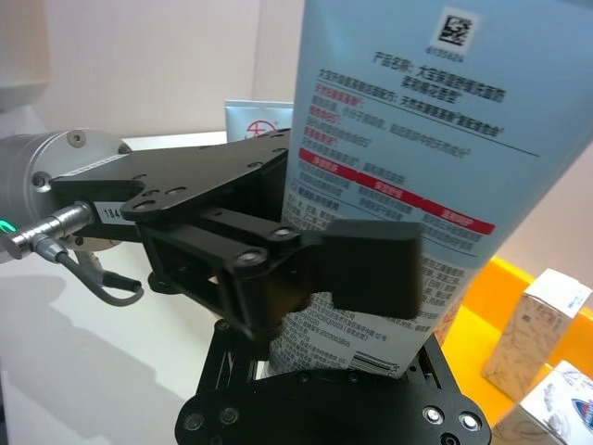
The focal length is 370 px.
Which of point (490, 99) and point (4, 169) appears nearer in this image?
point (490, 99)

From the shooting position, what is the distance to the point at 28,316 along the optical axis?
31.2 centimetres

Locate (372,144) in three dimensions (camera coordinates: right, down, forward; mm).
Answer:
(17, -18, 85)

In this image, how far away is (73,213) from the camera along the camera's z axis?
5.20 inches

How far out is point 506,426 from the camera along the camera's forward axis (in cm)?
19.7

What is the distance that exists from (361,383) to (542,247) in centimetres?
40.4

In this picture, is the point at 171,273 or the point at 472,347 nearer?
the point at 171,273

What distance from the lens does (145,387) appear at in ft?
0.91

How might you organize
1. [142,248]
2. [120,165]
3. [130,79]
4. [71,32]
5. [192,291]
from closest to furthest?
1. [192,291]
2. [120,165]
3. [142,248]
4. [71,32]
5. [130,79]

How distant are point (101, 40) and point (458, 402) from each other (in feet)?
2.31

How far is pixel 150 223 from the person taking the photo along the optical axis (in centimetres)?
9.4

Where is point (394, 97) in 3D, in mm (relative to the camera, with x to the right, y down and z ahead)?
(21, -27, 79)

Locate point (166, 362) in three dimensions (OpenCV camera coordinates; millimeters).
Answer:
(-108, 115, 296)

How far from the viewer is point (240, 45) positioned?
770mm

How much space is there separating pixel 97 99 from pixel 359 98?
0.69 meters

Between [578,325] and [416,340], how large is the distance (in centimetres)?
30.9

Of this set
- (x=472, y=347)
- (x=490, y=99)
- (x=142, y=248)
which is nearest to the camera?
(x=490, y=99)

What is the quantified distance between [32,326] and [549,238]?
52.9 centimetres

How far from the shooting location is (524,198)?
0.224ft

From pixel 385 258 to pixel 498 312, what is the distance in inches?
14.56

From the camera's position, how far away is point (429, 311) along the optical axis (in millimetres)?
107

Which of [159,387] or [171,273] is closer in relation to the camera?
[171,273]

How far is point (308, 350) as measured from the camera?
4.98 inches
